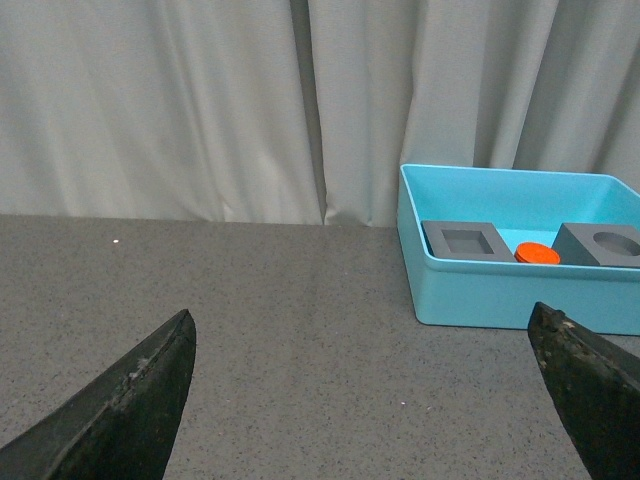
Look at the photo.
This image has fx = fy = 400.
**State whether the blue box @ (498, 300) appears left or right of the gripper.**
right

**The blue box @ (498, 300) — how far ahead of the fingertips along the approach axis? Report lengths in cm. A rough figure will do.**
27 cm

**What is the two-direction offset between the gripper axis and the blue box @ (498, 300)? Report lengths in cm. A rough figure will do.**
19 cm right, 20 cm down

